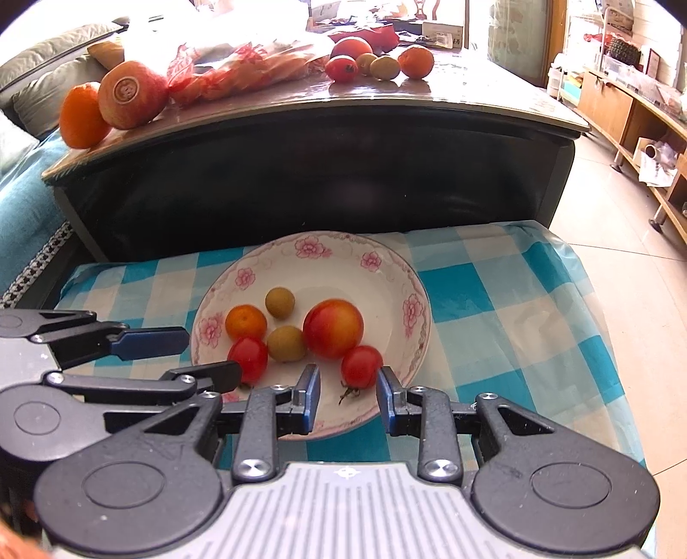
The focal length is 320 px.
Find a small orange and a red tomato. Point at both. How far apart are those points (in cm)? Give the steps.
Small orange: pixel (244, 321), depth ≈ 23.5 cm
Red tomato: pixel (249, 352), depth ≈ 21.7 cm
Gap in the image plane ≈ 2.2 cm
Depth gap = 23.5 - 21.7 = 1.8 cm
Straight-line distance = sqrt(gap in the image plane^2 + depth gap^2) = sqrt(2.2^2 + 1.8^2) = 2.8 cm
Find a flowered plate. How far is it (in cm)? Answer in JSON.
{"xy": [318, 265], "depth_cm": 28.8}
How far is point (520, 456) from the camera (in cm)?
5.5
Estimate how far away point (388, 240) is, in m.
0.31
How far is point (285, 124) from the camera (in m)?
0.24
